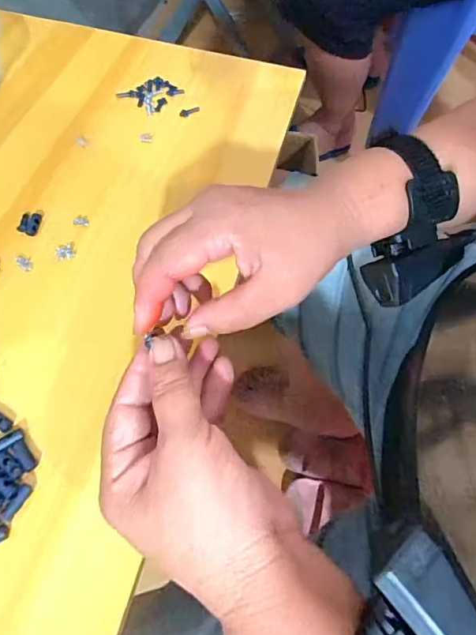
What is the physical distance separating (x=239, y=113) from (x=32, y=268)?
232mm

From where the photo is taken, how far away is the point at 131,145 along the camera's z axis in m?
0.409

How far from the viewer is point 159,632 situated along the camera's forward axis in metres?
0.331

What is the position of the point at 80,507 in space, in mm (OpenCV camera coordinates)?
(-89, 98, 311)

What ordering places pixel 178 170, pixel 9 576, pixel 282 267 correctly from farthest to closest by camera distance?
pixel 178 170 > pixel 9 576 > pixel 282 267

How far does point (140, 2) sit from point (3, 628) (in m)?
1.166

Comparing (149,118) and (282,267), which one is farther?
(149,118)

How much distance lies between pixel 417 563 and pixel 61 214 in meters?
0.327

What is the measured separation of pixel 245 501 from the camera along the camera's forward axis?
229mm

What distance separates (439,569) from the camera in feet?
0.722

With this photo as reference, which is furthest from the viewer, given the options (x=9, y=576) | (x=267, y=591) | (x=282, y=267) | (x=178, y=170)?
(x=178, y=170)

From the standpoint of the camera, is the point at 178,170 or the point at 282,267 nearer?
the point at 282,267

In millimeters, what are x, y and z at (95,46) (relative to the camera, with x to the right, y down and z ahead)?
(-153, -289, 449)

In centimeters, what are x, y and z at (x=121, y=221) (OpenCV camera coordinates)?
(-9.6, -8.4, 38.4)

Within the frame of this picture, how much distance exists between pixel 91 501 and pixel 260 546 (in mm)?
129

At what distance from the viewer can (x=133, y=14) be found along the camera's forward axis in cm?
103.5

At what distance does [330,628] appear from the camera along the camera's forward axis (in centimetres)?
21.6

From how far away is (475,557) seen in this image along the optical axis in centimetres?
23.8

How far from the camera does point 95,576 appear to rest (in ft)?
0.987

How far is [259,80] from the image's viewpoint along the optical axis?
1.462ft

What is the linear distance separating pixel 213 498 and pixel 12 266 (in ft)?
0.795

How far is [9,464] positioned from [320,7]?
2.512ft
